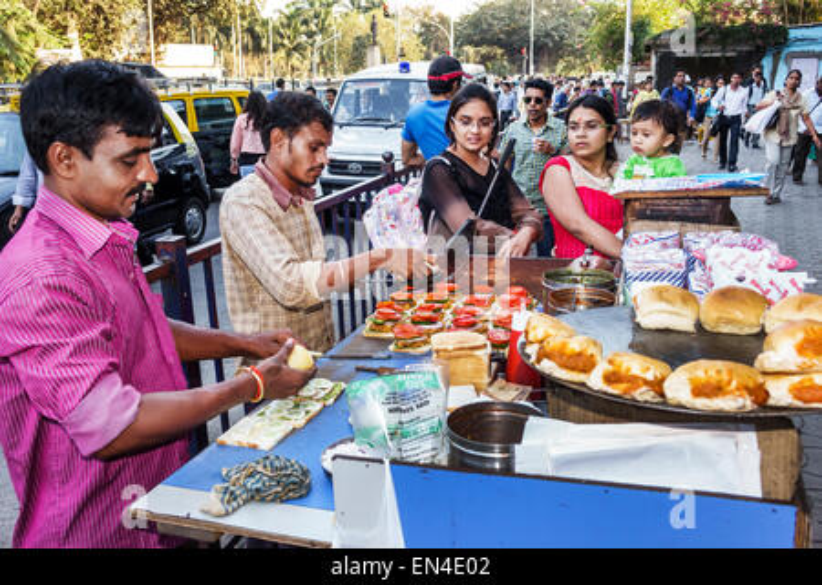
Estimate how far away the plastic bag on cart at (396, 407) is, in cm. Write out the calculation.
Endpoints: (348, 412), (448, 412)
Real size ≈ 24.4 cm
Size in the image = 448 - 348 = 100 px
Focal length ≈ 640 px
Distance from the camera = focal length × real size / size in the image = 640 × 24.4 / 100 = 156.2 cm
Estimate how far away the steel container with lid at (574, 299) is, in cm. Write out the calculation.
Endpoints: (542, 301), (615, 299)
Real size ≈ 28.7 cm
Size in the image = √((615 - 542)² + (301 - 299)²) = 73 px
Distance from the camera = focal length × real size / size in the image = 640 × 28.7 / 73 = 251.6 cm
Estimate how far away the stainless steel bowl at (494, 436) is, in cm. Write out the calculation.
Endpoints: (448, 416), (543, 415)
Real size ≈ 25.3 cm
Size in the image = √((543 - 448)² + (416 - 415)²) = 95 px
Distance from the camera = focal length × real size / size in the image = 640 × 25.3 / 95 = 170.4 cm
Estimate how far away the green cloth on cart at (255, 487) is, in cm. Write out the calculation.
Endpoints: (200, 509), (311, 484)
Real size ≈ 30.2 cm
Size in the image = √((311 - 200)² + (509 - 484)²) = 114 px
Distance from the camera = focal length × real size / size in the image = 640 × 30.2 / 114 = 169.5 cm
